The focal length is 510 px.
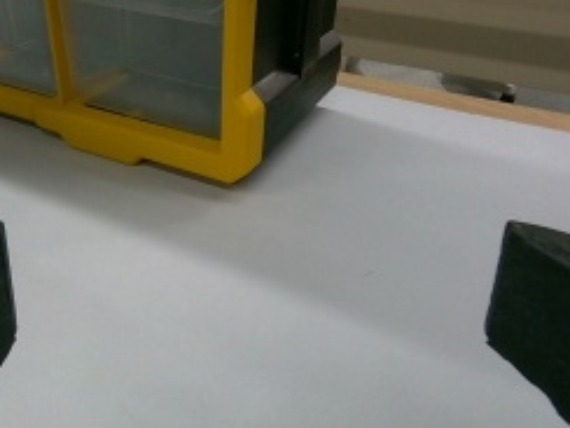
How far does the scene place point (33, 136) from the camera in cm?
31.6

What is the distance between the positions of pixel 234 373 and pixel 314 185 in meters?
0.14

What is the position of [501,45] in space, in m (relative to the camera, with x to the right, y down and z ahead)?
(0.507, -0.402, 1.296)

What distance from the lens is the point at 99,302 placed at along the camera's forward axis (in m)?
0.20

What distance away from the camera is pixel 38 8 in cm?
27.7

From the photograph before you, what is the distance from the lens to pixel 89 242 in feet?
0.76

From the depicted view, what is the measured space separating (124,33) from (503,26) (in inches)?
47.69

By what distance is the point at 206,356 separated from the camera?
0.607ft

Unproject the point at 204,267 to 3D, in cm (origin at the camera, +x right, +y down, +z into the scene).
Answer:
(-3.7, 2.4, 22.6)

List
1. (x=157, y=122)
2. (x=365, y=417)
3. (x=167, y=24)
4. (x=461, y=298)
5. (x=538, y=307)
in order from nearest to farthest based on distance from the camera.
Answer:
(x=538, y=307), (x=365, y=417), (x=461, y=298), (x=167, y=24), (x=157, y=122)

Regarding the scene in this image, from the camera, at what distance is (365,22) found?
4.520 ft

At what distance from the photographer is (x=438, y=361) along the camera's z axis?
0.20 metres

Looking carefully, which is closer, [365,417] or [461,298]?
[365,417]

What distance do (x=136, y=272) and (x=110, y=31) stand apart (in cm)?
13.9

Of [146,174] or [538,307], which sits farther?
[146,174]

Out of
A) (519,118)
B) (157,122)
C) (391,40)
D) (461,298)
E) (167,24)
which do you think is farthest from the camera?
(391,40)

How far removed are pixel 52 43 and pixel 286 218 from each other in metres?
0.17

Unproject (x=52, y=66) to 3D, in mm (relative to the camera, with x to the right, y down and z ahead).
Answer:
(-141, -90, 289)

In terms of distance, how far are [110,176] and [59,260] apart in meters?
0.08

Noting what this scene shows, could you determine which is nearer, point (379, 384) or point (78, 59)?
point (379, 384)

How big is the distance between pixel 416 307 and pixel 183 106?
156 millimetres

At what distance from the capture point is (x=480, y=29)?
1.29m

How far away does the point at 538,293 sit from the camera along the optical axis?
8.5 cm
